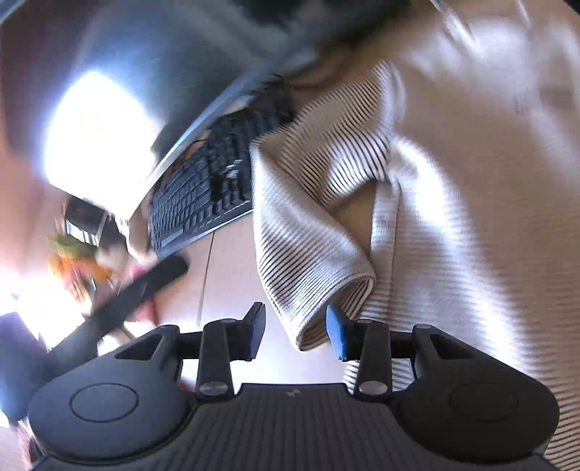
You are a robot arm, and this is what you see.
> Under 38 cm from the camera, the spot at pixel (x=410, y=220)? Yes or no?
yes
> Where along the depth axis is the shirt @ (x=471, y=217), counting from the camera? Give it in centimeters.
Depth: 14.8 cm.
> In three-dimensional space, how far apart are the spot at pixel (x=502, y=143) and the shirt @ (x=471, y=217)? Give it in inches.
About 2.6 in, straight-line.
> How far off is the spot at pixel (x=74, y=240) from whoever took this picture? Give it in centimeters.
That's 81.8 cm.
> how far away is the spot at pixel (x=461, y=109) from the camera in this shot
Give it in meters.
Estimated at 0.172 m.
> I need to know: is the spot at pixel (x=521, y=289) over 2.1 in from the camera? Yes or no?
yes
